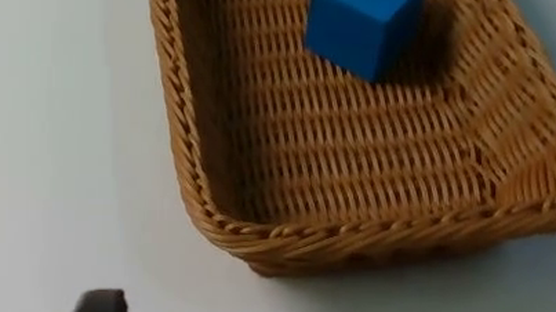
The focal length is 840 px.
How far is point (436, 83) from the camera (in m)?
0.514
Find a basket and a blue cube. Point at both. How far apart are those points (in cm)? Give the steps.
Basket: at (315, 170), depth ~ 47.5 cm
Blue cube: at (366, 4), depth ~ 48.3 cm
Offset across the image ~ 9.9 cm
Depth offset = 48.3 - 47.5 = 0.8 cm
Distance = sqrt(offset across the image**2 + depth offset**2) = sqrt(9.9**2 + 0.8**2) = 9.9 cm
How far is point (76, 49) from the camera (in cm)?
55.9
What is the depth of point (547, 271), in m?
0.443
